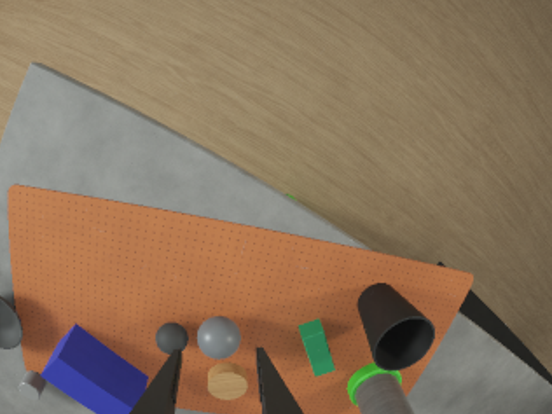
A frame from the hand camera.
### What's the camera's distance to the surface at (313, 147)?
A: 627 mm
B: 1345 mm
B

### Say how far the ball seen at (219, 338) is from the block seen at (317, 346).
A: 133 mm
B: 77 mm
A

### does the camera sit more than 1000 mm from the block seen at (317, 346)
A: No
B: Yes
A

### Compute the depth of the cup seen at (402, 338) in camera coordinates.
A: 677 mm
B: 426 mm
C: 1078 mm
B

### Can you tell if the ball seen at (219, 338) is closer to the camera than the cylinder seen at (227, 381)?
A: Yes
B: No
A

